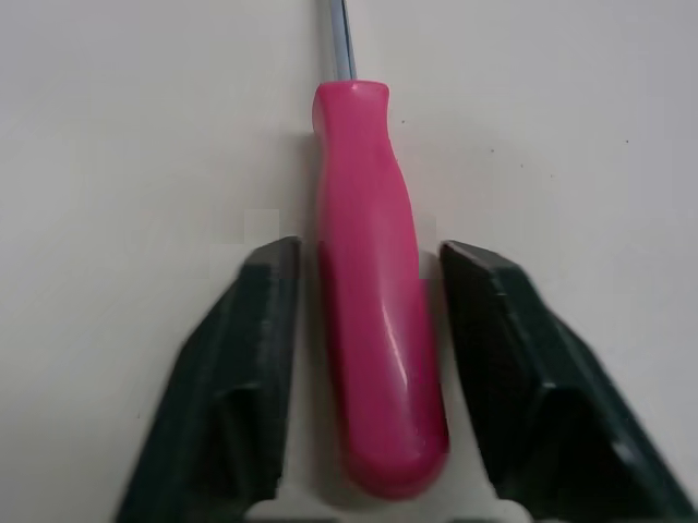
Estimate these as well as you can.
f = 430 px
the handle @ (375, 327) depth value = 8.0 centimeters
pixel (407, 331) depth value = 8.0 centimeters
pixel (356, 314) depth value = 8.2 centimeters
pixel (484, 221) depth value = 10.6 centimeters
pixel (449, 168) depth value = 11.3 centimeters
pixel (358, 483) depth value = 7.5 centimeters
